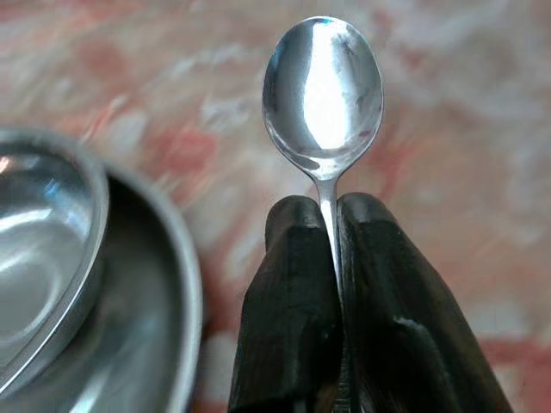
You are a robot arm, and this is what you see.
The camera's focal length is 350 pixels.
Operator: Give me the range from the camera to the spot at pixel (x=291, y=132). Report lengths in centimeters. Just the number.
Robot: 12.1
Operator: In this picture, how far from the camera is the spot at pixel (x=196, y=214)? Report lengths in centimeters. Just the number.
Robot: 19.7
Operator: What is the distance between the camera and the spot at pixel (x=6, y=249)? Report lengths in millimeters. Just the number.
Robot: 180
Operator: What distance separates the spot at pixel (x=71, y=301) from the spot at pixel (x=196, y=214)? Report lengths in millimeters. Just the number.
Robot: 88
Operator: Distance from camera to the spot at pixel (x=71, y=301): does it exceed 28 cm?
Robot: No
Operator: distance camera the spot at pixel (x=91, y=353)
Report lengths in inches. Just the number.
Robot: 6.1
